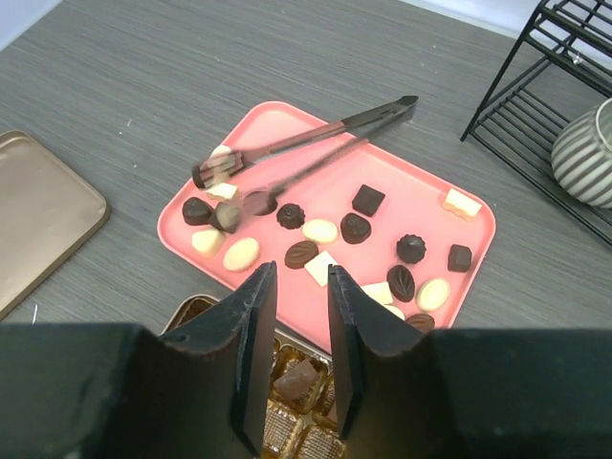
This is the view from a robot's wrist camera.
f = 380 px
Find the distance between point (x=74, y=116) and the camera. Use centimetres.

46.7 centimetres

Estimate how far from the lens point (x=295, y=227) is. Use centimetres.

39.3 centimetres

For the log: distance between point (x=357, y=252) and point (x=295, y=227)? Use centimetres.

7.0 centimetres

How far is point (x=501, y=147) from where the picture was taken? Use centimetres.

43.5 centimetres

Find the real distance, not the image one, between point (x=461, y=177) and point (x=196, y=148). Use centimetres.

30.8 centimetres

